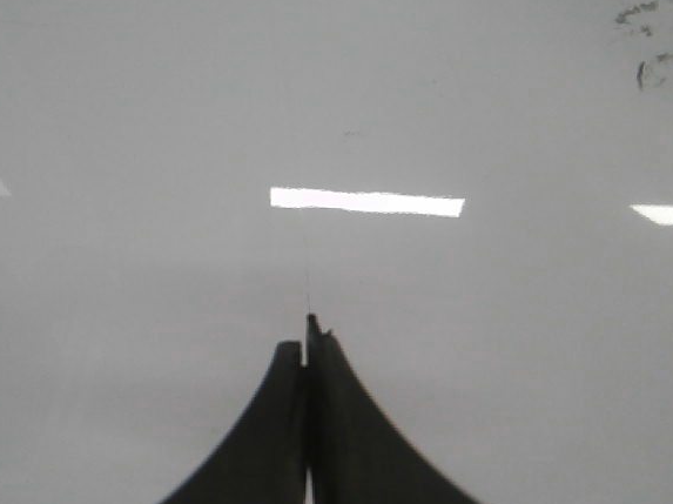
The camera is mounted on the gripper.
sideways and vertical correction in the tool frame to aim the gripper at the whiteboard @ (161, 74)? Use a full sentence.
It's 82 millimeters left and 36 millimeters up in the gripper's frame.
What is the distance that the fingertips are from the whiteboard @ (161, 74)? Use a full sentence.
The distance from the fingertips to the whiteboard @ (161, 74) is 251 millimeters.
